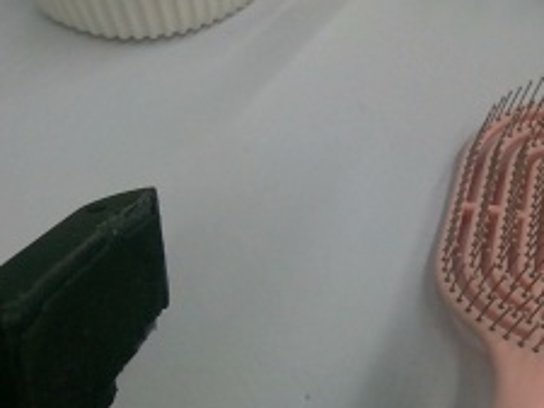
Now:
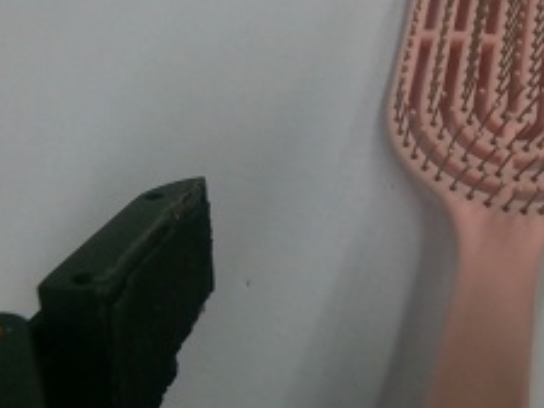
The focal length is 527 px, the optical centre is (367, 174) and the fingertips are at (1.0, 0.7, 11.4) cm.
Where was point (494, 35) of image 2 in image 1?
[523, 211]
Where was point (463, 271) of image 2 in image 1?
[499, 401]
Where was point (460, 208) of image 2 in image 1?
[498, 346]
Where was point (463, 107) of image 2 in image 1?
[499, 265]
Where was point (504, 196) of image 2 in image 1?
[534, 340]
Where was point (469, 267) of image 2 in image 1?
[505, 398]
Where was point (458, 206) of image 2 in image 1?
[496, 344]
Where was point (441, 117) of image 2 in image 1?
[481, 271]
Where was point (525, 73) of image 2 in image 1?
out of view
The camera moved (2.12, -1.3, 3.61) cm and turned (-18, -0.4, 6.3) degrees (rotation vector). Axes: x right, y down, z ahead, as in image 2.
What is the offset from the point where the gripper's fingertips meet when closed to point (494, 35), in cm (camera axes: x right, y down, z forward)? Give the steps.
In image 1: (523, 211)
Lens distortion: small
Corrected for the turn = (523, 211) rotated by (18, 0.4, -6.3) degrees = (526, 24)
Shift in x = 526 − 494 = 32 px
Pixels from centre = 526 − 367 = 159 px
Depth = (focal length × move right − pixels from centre × move ahead) ÷ shift = (527 × 2.12 − 159 × 3.61) ÷ 32 = (1117.24 − 573.99) ÷ 32 = 543.25 ÷ 32 = 17.0 cm
Right of the camera = (x − centre x) × depth ÷ focal length = (494 − 367) × 17.0 ÷ 527 = 4.1 cm
Down from the camera = (y − centre y) × depth ÷ focal length = (35 − 174) × 17.0 ÷ 527 = -4.5 cm
Offset = (right, down, depth) − fingertips = (4.1, -4.5, 17.0) − (1.0, 0.7, 11.4) = (3.1, -5.2, 5.6) cm
Would closing now pinch that exact spot? no
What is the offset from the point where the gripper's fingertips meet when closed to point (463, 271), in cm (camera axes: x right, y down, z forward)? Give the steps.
In image 1: (499, 401)
Lens distortion: small
Corrected for the turn = (499, 401) rotated by (18, 0.4, -6.3) degrees = (507, 209)
Shift in y = 209 − 271 = -62 px
Pixels from centre = 209 − 174 = 35 px
Depth = (focal length × move down − pixels from centre × move ahead) ÷ shift = (527 × (-1.3) − 35 × 3.61) ÷ (-62) = (-685.1 − 126.35) ÷ (-62) = -811.45 ÷ (-62) = 13.1 cm
Right of the camera = (x − centre x) × depth ÷ focal length = (463 − 367) × 13.1 ÷ 527 = 2.4 cm
Down from the camera = (y − centre y) × depth ÷ focal length = (271 − 174) × 13.1 ÷ 527 = 2.4 cm
Offset = (right, down, depth) − fingertips = (2.4, 2.4, 13.1) − (1.0, 0.7, 11.4) = (1.4, 1.7, 1.7) cm
Would closing now pinch that exact spot? no
